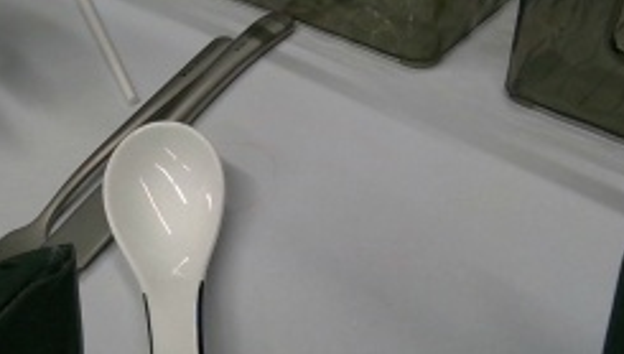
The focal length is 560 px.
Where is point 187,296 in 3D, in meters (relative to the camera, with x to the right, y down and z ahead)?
(-0.037, 0.036, 0.162)

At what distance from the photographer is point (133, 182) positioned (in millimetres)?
191

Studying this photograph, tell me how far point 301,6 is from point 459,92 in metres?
0.090

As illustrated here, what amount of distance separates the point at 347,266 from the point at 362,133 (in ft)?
0.208

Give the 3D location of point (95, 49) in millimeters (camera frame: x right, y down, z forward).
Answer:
(-114, -67, 291)

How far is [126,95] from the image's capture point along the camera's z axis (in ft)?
0.842

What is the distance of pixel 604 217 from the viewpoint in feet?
0.583

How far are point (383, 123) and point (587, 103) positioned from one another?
72 millimetres

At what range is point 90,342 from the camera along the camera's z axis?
16.5 centimetres

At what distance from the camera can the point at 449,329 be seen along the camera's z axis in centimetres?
15.6

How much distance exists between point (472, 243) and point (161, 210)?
0.336ft

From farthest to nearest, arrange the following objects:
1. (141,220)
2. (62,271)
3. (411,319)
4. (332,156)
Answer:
(332,156) → (141,220) → (411,319) → (62,271)

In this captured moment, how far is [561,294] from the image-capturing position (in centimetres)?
16.0

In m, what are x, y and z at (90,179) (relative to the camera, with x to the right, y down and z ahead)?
(-0.089, 0.001, 0.217)

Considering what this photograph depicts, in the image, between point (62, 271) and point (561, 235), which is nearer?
point (62, 271)

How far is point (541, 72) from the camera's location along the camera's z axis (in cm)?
21.0

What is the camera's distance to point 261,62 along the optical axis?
0.861 ft

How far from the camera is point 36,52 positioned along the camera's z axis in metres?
0.297

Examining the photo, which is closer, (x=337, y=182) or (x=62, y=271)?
(x=62, y=271)

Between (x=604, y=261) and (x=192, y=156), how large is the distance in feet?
0.446

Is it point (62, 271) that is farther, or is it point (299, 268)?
point (299, 268)

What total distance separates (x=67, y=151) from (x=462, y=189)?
0.533ft

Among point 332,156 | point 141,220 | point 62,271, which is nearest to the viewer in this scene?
point 62,271
